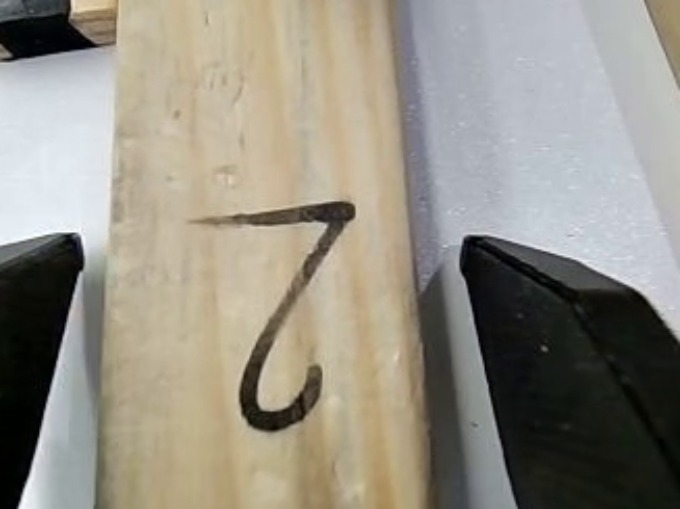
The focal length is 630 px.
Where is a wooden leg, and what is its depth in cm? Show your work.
Pixel: (242, 113)
Edges: (113, 155), (402, 155)
Apparent size = 402 - 113 = 289 px
True size ≈ 4.3 cm
Depth = focal length × true size / apparent size = 630 × 4.3 / 289 = 9.4 cm
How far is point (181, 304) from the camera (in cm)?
8.7
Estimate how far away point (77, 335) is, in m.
0.108
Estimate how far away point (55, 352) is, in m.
0.086
